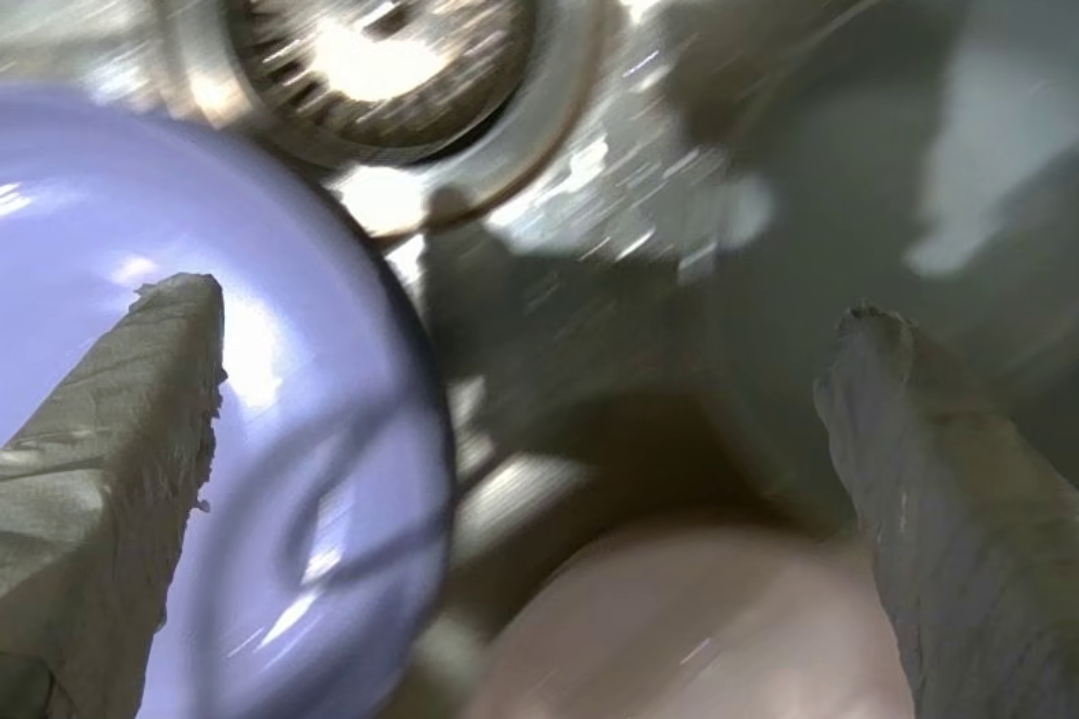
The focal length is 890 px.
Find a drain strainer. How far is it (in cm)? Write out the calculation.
Pixel: (379, 7)
Endpoints: (229, 21), (534, 21)
Size in pixels = 534 - 229 = 305 px
Real size: about 8.2 cm
Distance = focal length * real size / size in pixels = 890 * 8.2 / 305 = 23.9 cm
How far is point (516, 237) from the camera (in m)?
0.25
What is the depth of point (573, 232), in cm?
24.7
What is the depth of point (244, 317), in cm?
23.2
